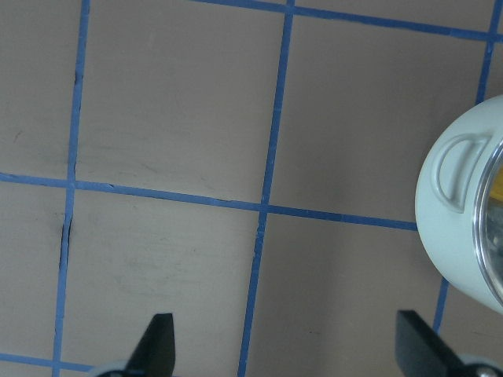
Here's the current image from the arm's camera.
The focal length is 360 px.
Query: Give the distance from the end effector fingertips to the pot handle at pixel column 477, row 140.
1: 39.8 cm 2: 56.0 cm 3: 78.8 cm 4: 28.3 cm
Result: 4
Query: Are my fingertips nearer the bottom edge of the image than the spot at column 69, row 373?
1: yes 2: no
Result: 2
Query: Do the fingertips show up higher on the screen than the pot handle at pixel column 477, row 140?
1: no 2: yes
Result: 1
